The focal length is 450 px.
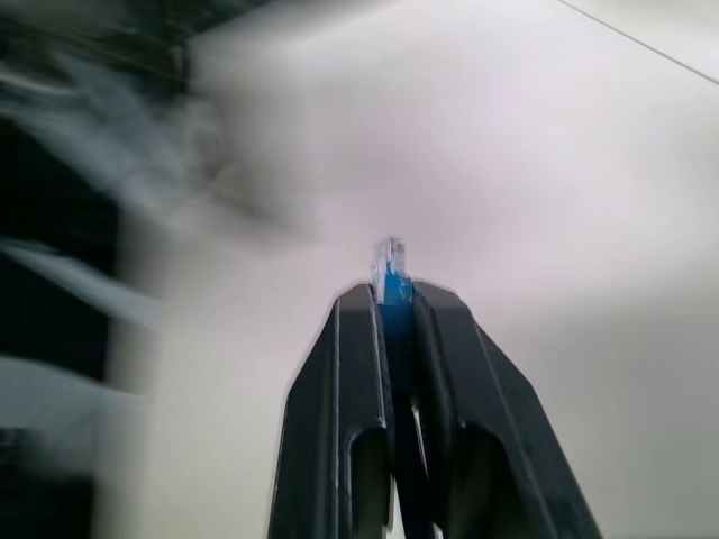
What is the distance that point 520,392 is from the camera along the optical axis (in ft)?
0.21

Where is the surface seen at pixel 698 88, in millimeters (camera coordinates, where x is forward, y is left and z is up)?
(255, -200, 105)

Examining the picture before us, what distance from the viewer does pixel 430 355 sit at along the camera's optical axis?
6.9 centimetres

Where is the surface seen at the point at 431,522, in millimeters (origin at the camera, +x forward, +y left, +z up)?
(67, -12, -39)

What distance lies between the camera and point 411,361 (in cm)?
8.2

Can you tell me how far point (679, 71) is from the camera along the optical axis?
0.27 meters

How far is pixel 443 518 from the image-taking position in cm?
6.5

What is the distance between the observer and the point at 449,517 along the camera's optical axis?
6.4 centimetres

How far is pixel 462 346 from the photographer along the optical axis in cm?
6.8

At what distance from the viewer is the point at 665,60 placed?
27.9cm

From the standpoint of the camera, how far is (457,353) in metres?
0.07
